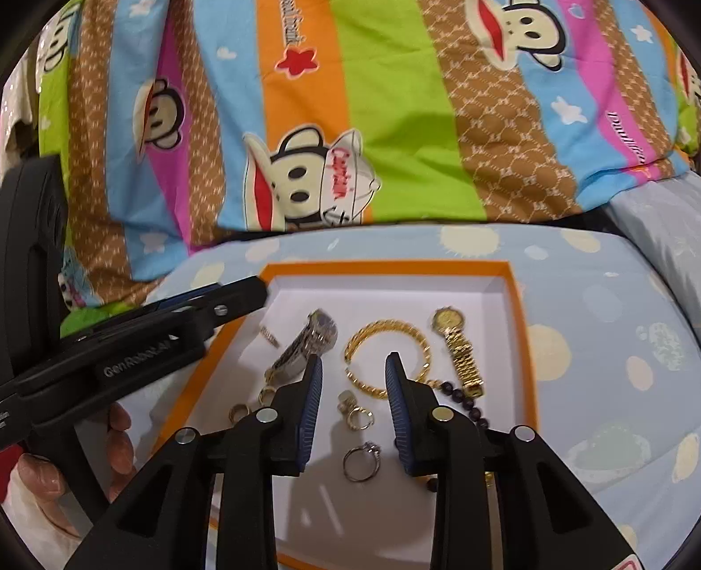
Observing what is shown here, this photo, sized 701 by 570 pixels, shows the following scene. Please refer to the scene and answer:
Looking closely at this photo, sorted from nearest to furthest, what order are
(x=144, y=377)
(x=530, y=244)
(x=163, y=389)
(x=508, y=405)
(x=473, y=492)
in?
(x=473, y=492), (x=144, y=377), (x=508, y=405), (x=163, y=389), (x=530, y=244)

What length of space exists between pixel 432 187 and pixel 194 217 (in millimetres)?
429

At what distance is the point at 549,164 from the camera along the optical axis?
25.6 centimetres

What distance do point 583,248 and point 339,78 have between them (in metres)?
0.399

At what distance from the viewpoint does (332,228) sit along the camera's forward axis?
14.66 inches

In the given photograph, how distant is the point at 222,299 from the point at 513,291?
6.90 inches

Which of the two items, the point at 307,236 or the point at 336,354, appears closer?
the point at 336,354

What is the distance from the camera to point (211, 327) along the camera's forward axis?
11.8 cm

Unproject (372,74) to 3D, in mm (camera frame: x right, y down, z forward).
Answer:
(31, -316, 324)

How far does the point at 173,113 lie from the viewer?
0.426 m

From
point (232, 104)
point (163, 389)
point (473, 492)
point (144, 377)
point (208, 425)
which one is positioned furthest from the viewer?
point (232, 104)

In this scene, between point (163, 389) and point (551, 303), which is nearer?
point (551, 303)

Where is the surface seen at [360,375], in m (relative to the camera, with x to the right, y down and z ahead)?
(0.007, 0.058, 0.171)

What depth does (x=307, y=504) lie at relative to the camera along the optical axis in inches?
4.41

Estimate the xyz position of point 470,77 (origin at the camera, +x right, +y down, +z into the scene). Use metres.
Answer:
(0.175, -0.311, 0.293)

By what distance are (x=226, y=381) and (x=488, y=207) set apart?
354mm

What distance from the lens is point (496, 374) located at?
0.145 metres

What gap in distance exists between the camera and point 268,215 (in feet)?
1.333

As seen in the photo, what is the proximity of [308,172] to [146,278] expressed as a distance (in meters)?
0.408

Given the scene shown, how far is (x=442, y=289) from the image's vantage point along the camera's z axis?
20.5cm

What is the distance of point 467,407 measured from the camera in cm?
13.3

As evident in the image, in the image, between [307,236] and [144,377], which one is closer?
[144,377]

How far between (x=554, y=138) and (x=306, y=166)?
1.205 ft
